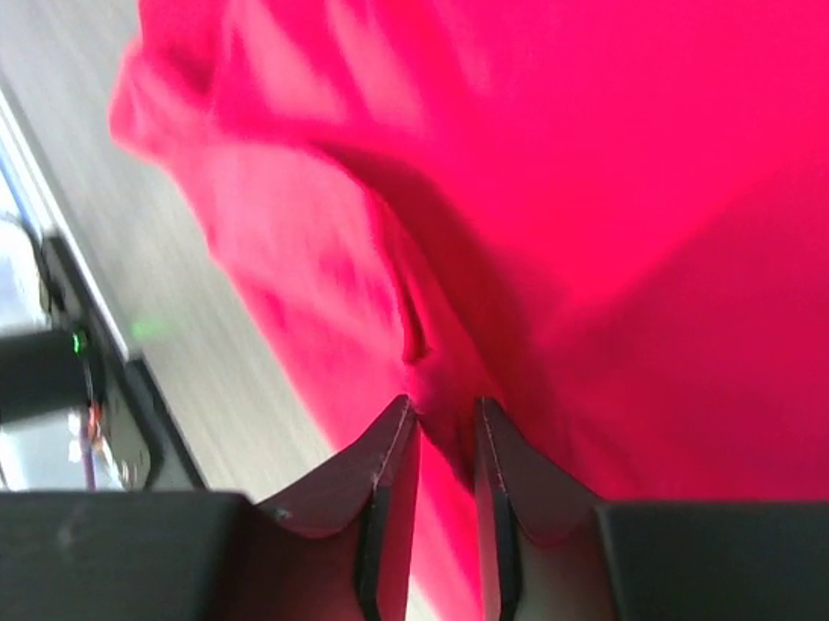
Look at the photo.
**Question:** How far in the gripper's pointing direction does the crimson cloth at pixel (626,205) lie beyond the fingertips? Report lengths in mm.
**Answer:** I'd say 23 millimeters.

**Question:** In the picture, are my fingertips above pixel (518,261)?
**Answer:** No.

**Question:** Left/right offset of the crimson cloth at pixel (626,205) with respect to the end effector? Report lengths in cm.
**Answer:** Looks like 4.0 centimeters right.

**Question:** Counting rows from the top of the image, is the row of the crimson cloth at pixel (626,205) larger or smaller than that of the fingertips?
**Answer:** The row number is smaller for the crimson cloth at pixel (626,205).

